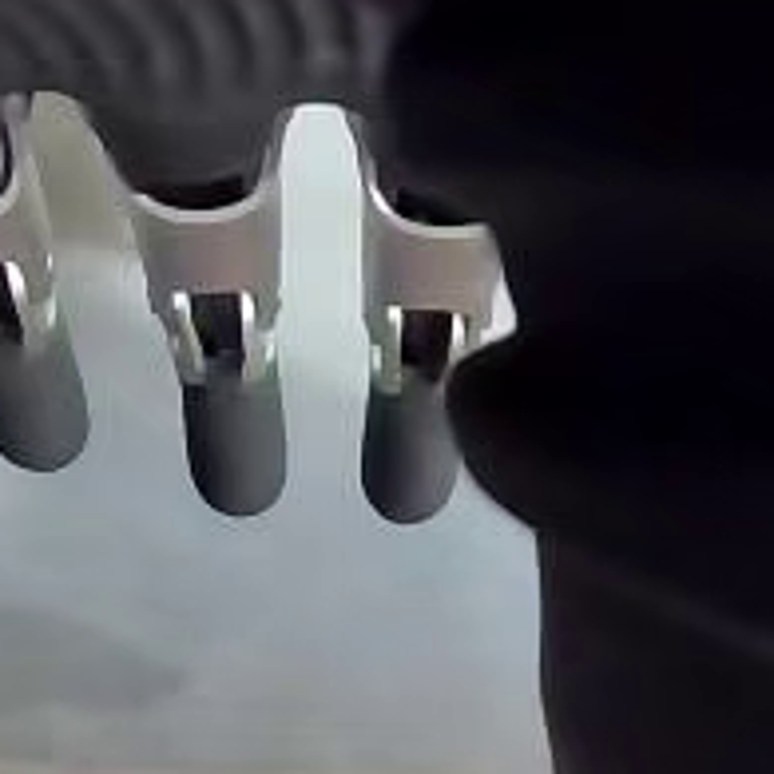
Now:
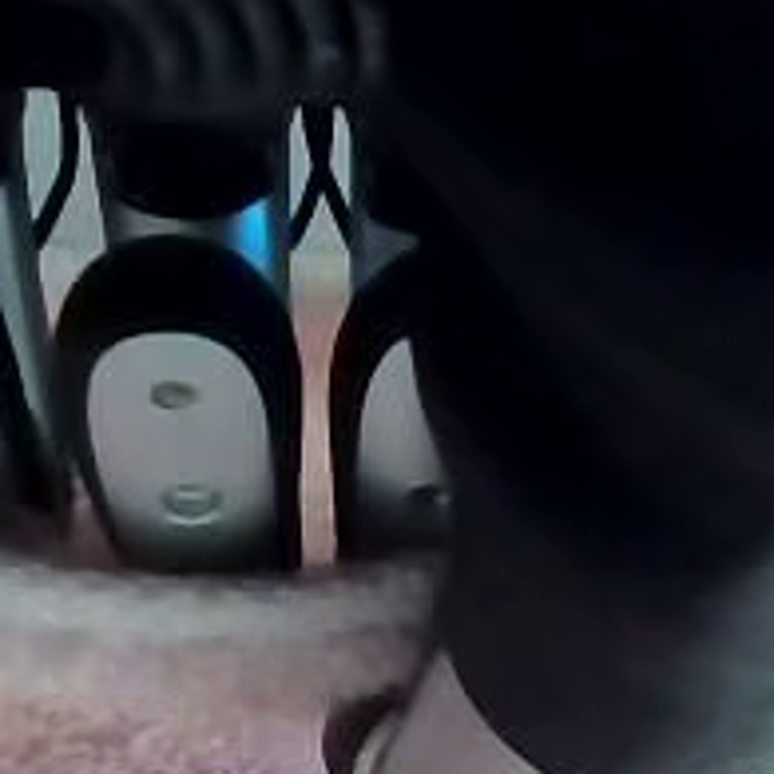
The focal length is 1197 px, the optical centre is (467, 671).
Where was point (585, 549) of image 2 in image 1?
on the gripper
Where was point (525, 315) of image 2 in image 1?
on the gripper
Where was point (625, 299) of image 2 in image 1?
on the gripper
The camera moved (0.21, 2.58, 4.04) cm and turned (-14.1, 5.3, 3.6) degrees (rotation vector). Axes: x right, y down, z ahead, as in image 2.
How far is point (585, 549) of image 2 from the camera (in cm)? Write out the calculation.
Same point in image 1: it moves with the camera, so can't triangulate
Depth: about 7.3 cm
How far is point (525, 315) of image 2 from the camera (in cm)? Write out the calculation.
Same point in image 1: it moves with the camera, so can't triangulate
Depth: about 6.6 cm
